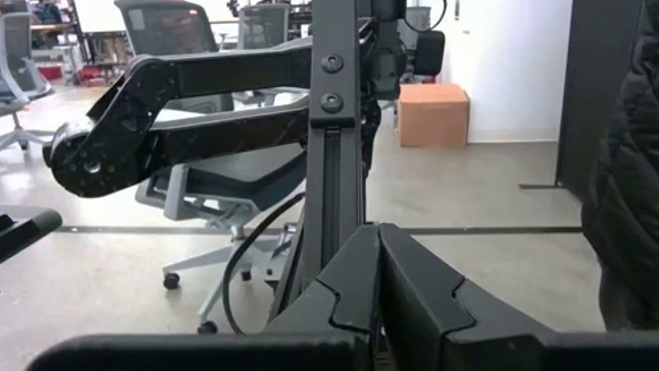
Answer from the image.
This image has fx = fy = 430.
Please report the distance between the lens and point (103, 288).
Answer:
It's 1673 millimetres away.
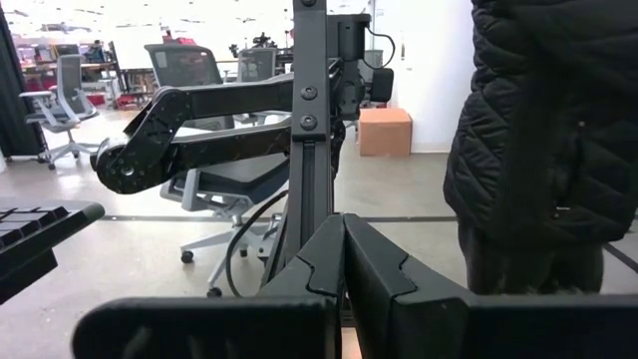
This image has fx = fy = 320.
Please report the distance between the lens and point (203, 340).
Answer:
It's 35 millimetres away.
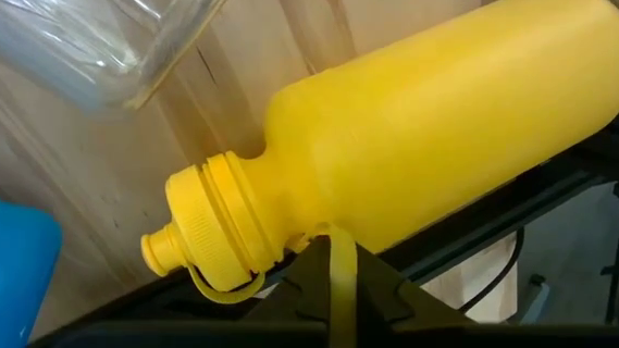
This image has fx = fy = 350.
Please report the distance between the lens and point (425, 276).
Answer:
It's 211 millimetres away.
